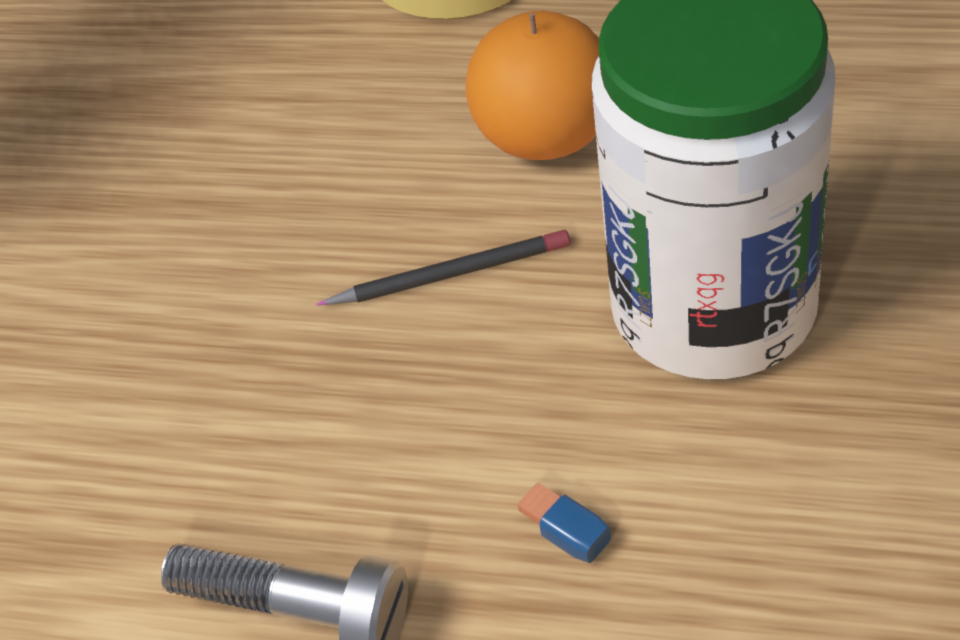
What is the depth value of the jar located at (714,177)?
approximately 539mm
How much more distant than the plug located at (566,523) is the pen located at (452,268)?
approximately 100mm
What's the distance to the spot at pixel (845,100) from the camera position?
approximately 733mm
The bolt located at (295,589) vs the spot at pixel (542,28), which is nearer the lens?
the bolt located at (295,589)
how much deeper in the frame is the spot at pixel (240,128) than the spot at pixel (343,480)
approximately 145mm
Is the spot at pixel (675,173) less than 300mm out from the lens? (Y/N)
N
